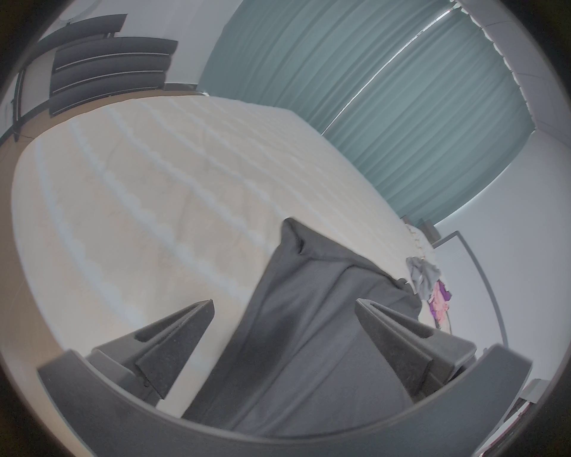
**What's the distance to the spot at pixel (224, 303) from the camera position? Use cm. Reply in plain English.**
Looking through the camera, the spot at pixel (224, 303) is about 14.4 centimetres away.

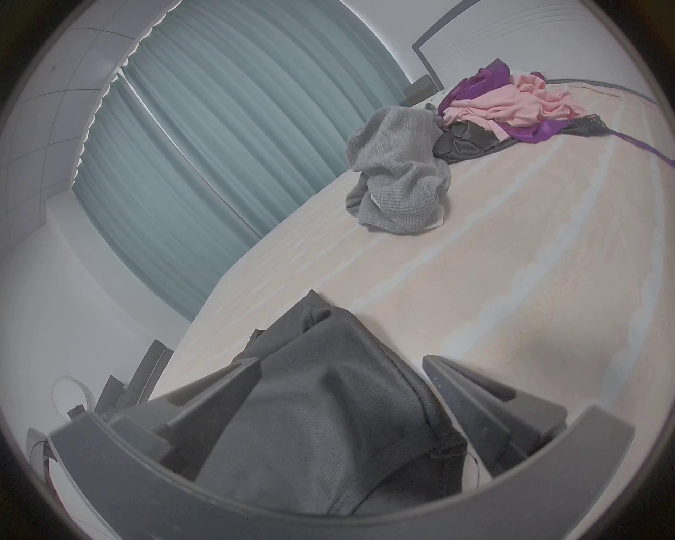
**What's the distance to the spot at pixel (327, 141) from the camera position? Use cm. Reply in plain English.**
Looking through the camera, the spot at pixel (327, 141) is about 113.7 centimetres away.

